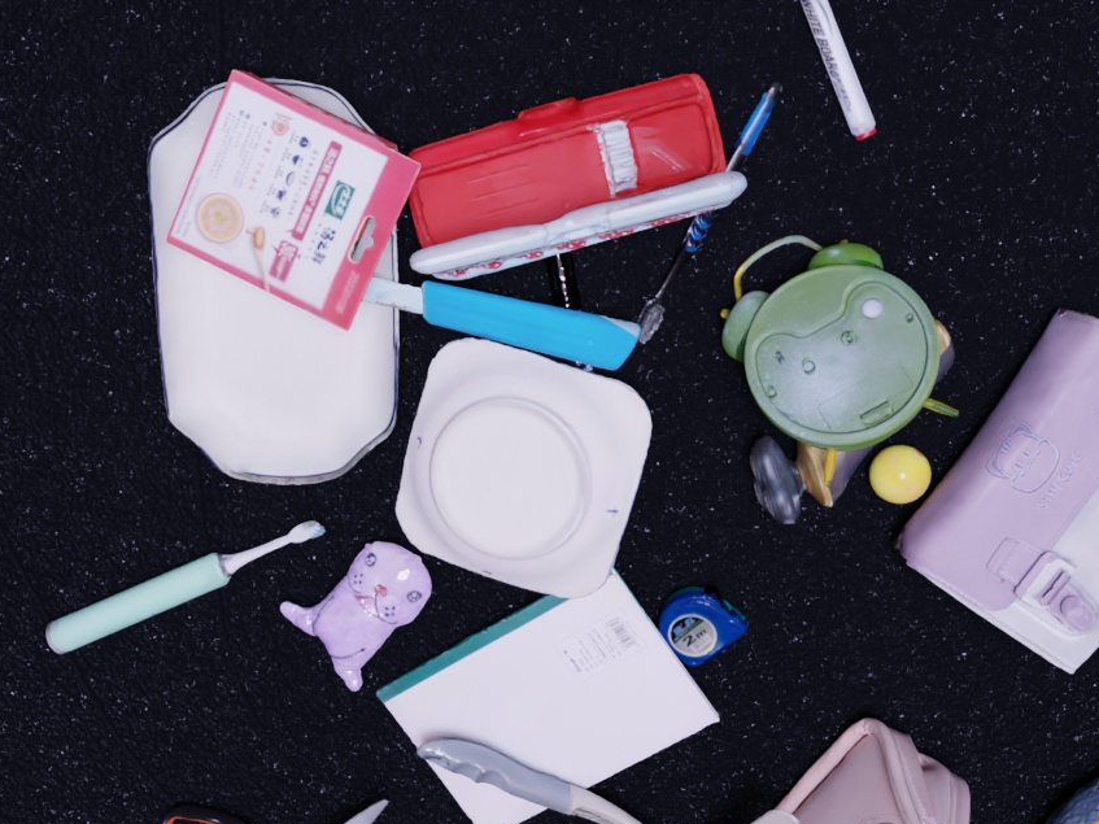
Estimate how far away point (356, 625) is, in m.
0.837
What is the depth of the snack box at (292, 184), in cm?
73.4
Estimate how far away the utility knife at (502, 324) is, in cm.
77.5
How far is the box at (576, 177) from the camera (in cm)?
72.2
